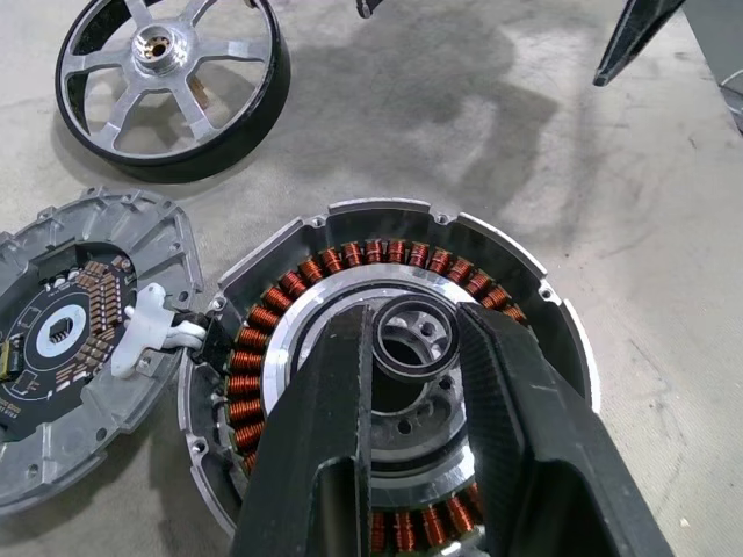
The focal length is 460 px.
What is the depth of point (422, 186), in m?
0.169
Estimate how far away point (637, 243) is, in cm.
15.8
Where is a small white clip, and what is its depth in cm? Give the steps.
Location: (152, 331)
Edge pixels: (113, 375), (174, 315)
Size in the image = sqrt((174 - 113)^2 + (375 - 315)^2) = 86 px
True size: about 1.9 cm
Depth = focal length * true size / size in the image = 460 * 1.9 / 86 = 10.2 cm
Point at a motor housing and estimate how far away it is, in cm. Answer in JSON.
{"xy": [510, 260], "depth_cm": 12.2}
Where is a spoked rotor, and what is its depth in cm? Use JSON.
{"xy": [175, 88], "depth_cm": 15.7}
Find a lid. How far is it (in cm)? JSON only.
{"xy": [69, 312], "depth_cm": 13.0}
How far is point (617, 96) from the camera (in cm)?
19.4
